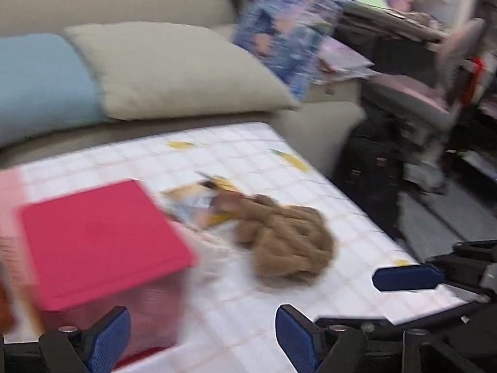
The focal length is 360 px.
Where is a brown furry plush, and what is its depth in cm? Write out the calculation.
Position in the image: (291, 241)
Edge pixels: (235, 231), (334, 251)
Apparent size = √((334 − 235)² + (251 − 231)²) = 101 px
Physical size ≈ 12.2 cm
Depth = focal length × physical size ÷ apparent size = 360 × 12.2 ÷ 101 = 43.5 cm
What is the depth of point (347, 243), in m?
0.490
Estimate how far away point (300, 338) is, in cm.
11.2
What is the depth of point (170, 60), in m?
0.670
